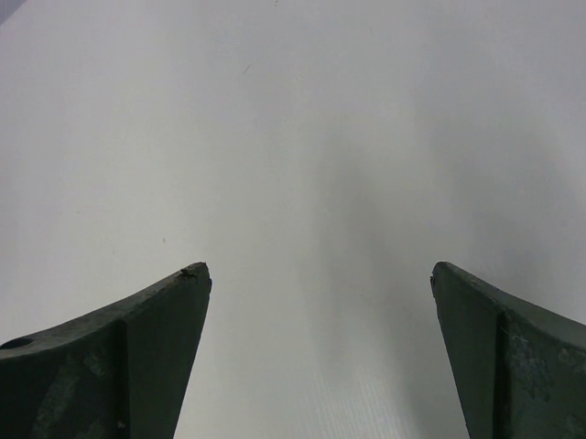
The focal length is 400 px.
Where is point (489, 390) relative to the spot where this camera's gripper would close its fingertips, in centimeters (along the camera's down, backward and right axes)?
(2.3, 5.3, 3.9)

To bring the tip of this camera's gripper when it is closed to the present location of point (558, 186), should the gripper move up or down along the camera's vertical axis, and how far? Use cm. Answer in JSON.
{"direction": "up", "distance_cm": 3.9}

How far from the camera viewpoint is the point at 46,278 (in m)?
0.420

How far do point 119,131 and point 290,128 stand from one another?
20.0 centimetres

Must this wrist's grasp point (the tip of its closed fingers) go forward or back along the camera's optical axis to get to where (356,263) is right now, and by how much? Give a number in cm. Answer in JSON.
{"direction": "forward", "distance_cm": 10.9}

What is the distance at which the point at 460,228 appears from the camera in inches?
9.06

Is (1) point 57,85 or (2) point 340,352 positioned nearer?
(2) point 340,352

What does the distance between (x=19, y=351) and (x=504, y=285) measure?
0.715 feet

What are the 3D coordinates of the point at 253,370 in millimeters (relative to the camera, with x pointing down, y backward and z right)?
(107, -281, -28)

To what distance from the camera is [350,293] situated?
25.7cm

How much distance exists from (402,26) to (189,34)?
21.0 cm

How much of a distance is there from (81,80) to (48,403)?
18.79 inches

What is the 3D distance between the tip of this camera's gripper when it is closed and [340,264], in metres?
0.118

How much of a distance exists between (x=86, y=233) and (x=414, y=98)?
1.085ft

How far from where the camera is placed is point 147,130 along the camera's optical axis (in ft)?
1.270

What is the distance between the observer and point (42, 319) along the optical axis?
410 mm

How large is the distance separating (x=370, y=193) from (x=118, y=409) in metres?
0.206

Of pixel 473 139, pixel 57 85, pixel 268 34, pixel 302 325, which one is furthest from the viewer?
pixel 57 85

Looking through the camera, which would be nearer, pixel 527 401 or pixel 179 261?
pixel 527 401

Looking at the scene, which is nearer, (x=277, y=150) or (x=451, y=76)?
(x=451, y=76)

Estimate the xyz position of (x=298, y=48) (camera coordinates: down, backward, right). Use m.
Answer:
(-0.137, -0.317, 0.005)

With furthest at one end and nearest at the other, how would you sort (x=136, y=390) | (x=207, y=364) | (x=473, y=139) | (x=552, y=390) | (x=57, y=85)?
(x=57, y=85) → (x=207, y=364) → (x=473, y=139) → (x=136, y=390) → (x=552, y=390)

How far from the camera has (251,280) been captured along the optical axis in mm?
297

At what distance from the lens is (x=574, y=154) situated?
0.680 feet

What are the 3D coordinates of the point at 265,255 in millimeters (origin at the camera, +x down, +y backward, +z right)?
(27, -295, -20)

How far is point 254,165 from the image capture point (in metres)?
0.316

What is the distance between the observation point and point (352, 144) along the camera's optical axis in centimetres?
27.7
